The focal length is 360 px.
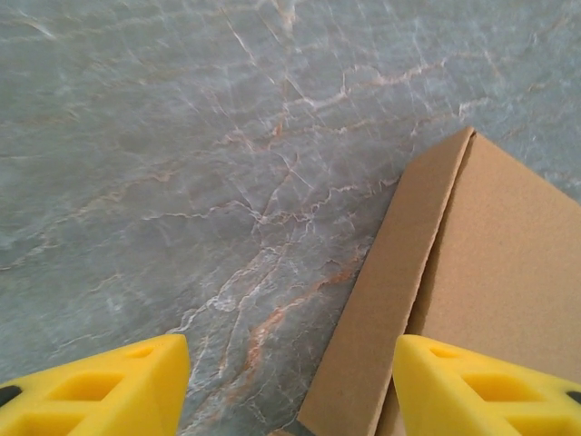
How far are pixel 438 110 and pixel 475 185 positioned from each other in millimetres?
103

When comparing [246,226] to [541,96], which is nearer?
[246,226]

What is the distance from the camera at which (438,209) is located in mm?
160

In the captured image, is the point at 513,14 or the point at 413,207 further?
the point at 513,14

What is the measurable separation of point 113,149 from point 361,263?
14.4 cm

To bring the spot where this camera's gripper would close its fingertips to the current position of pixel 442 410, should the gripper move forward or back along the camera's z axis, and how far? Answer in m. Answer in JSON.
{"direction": "back", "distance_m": 0.027}

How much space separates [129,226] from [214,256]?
4.3 cm

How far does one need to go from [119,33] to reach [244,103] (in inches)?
2.97

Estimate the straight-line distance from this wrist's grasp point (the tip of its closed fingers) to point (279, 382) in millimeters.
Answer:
91

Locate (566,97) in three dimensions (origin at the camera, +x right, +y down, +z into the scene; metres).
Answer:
(0.238, -0.103, 0.300)

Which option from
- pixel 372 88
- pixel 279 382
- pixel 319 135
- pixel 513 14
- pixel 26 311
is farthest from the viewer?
pixel 513 14

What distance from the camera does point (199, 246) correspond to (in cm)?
17.6

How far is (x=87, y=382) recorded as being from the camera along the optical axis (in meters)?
0.071

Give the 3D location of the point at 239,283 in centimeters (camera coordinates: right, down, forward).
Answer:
(-2.3, 3.2, 17.8)

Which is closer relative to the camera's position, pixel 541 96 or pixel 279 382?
pixel 279 382

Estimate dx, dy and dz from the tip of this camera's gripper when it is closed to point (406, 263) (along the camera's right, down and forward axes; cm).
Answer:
(5.3, -1.4, 6.7)

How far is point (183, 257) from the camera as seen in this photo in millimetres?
173

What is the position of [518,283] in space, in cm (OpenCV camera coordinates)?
(10.7, 3.0, 16.3)

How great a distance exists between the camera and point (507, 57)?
288mm

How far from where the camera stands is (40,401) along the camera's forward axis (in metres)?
0.060

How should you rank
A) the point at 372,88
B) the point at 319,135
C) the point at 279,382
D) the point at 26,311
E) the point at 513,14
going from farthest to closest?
the point at 513,14 > the point at 372,88 > the point at 319,135 > the point at 279,382 > the point at 26,311

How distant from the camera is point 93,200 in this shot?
0.167m

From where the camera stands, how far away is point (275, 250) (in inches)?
7.41

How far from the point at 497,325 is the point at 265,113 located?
0.158 metres

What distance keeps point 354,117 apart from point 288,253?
99mm

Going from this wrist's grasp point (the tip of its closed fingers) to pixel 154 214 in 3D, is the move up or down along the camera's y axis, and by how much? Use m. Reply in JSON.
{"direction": "up", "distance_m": 0.037}

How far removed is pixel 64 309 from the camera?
15.3 cm
